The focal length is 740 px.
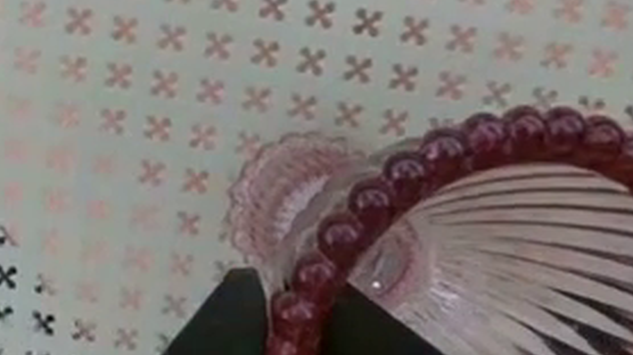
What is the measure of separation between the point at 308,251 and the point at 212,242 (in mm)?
96

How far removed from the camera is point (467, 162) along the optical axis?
0.100 metres

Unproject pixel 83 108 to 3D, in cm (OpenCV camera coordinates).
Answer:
(-5.6, -1.7, 17.3)

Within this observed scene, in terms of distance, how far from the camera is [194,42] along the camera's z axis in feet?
0.564

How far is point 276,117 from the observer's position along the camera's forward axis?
17.9 centimetres

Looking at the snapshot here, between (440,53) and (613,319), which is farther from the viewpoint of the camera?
(440,53)

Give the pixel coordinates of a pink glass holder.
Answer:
[522,285]

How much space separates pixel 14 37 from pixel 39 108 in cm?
1.8

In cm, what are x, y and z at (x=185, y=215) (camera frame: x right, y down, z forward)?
(-3.3, 0.9, 18.1)

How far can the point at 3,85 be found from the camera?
0.558ft

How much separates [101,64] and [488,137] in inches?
4.08

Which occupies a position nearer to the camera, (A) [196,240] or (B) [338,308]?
(B) [338,308]

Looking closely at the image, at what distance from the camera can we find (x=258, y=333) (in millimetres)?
83

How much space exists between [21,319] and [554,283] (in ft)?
0.428

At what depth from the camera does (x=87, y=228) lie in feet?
0.591

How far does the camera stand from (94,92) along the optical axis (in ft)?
0.565

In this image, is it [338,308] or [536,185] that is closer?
[338,308]

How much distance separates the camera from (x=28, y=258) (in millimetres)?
181
